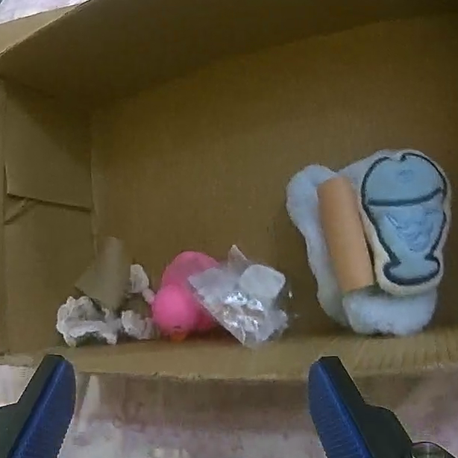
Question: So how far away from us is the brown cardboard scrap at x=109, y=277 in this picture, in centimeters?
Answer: 29.4 centimeters.

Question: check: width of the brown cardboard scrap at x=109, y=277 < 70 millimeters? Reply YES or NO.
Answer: YES.

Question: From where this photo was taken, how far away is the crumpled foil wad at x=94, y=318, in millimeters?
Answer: 289 millimeters.

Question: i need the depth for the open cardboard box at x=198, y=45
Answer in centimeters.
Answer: 26.0 centimeters.

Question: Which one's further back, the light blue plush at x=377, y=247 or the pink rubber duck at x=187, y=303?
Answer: The pink rubber duck.

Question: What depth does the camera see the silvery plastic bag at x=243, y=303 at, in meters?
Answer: 0.225 meters.

